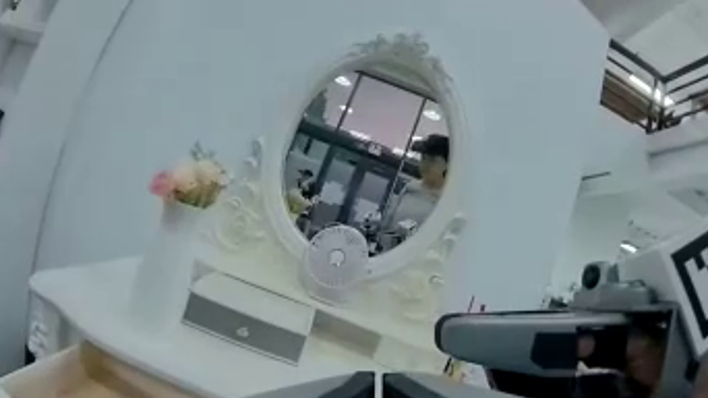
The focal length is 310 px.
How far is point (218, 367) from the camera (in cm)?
45.8
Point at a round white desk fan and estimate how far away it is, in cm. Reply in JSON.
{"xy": [332, 266], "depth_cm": 73.2}
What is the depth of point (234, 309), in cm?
54.6
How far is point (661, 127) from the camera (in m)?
2.54
